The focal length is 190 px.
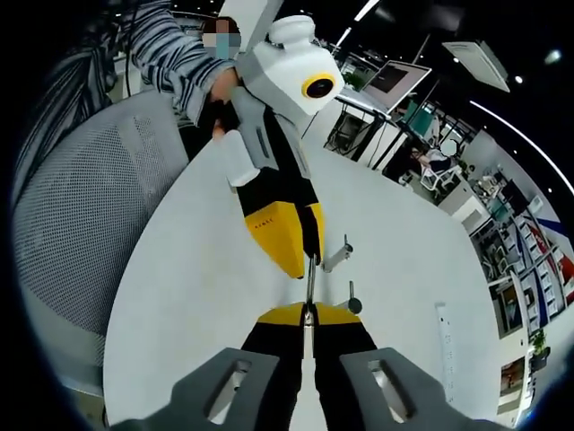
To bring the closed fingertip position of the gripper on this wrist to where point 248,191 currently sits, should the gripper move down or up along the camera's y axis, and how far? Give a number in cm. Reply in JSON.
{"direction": "up", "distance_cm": 7.8}

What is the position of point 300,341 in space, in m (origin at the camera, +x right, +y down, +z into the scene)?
(0.001, 0.051, 0.068)

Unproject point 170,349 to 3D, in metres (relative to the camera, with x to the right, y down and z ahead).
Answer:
(-0.140, 0.142, 0.135)

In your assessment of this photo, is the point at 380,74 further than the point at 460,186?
No

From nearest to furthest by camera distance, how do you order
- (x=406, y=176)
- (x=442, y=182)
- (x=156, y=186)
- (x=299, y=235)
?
(x=299, y=235) < (x=156, y=186) < (x=406, y=176) < (x=442, y=182)

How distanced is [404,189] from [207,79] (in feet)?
2.272

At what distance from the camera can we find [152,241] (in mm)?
200

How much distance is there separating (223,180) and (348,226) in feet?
0.818

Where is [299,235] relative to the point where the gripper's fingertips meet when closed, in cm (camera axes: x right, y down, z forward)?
(-0.4, -5.2, -1.2)

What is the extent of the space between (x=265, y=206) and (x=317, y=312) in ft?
0.221

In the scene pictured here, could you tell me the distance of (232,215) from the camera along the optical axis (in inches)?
10.99

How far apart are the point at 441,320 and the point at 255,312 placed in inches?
16.14

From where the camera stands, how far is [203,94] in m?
0.123

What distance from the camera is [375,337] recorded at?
0.234 meters

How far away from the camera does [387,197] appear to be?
1.672 feet

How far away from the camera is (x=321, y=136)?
198.2cm

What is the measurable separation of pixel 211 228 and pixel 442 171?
2.626 m

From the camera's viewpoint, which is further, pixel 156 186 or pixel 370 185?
pixel 370 185

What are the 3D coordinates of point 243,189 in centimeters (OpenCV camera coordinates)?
(-3.2, -1.8, 10.7)

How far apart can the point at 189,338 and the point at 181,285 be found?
65 millimetres

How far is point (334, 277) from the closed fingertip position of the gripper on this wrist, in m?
0.165

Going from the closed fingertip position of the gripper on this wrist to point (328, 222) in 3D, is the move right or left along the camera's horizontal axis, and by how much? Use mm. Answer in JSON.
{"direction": "right", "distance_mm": 52}

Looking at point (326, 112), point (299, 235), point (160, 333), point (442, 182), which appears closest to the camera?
point (299, 235)

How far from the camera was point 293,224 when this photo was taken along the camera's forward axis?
0.368 ft

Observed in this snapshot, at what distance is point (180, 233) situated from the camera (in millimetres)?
227

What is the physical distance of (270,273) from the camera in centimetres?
24.6

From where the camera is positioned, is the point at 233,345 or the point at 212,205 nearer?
the point at 233,345
